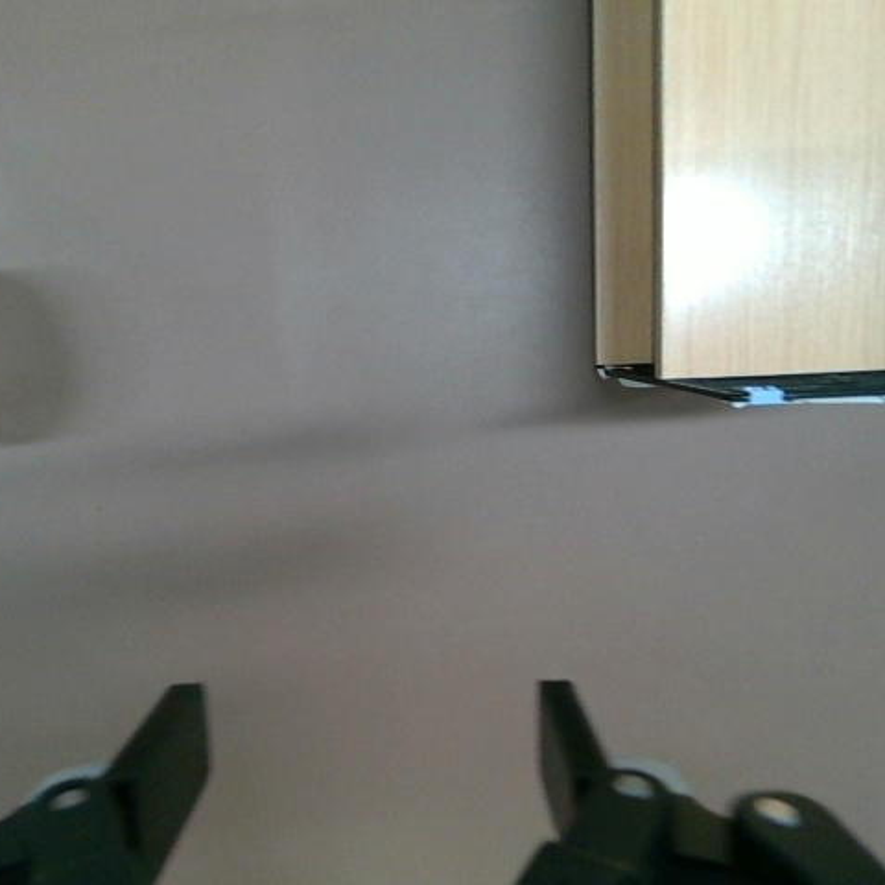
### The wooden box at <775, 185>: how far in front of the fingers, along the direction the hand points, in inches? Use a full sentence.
The axial distance from the jaws to the wooden box at <775, 185> is 11.3 inches.

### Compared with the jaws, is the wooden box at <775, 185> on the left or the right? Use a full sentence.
With the gripper as reference, the wooden box at <775, 185> sits to the right.

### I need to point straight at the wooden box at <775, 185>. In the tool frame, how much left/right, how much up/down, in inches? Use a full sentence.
In the gripper's frame, pointing the fingers straight at the wooden box at <775, 185> calls for a shift of 8.5 inches right and 6.7 inches up.

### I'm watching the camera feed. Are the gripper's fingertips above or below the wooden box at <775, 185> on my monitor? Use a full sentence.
The gripper's fingertips appear below the wooden box at <775, 185> in the image.

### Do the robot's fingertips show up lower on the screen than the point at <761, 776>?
No.

